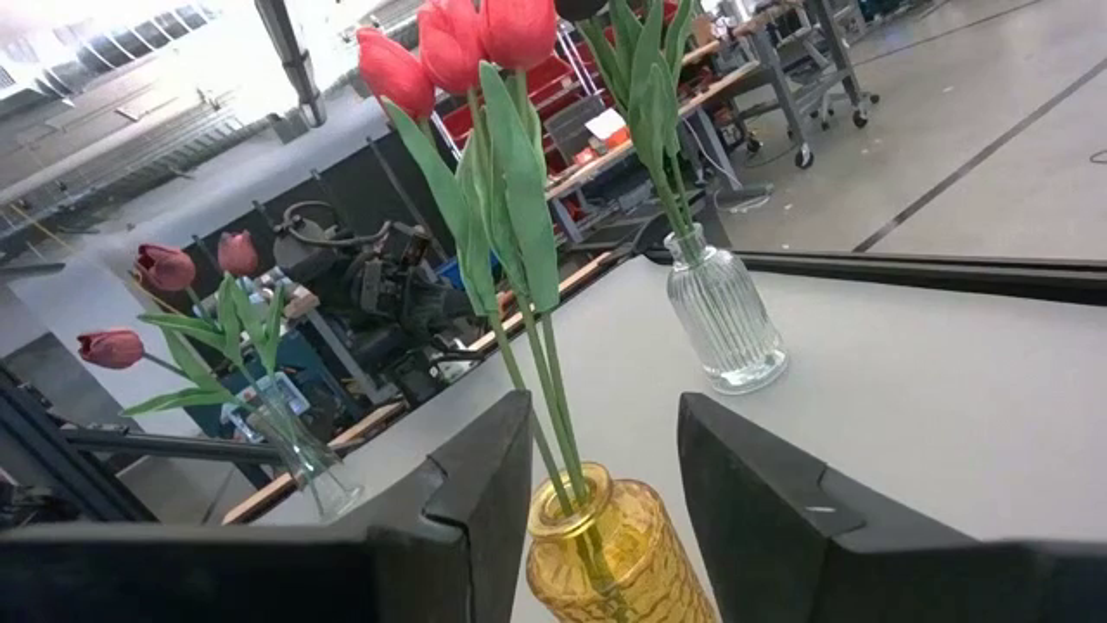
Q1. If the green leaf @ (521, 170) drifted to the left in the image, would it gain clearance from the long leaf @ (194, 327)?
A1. no

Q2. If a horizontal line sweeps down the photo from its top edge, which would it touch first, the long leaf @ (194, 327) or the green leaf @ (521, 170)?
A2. the green leaf

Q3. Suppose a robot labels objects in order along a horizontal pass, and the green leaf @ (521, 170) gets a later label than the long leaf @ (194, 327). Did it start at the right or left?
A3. left

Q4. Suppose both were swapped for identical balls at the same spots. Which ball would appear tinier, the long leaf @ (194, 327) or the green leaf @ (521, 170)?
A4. the long leaf

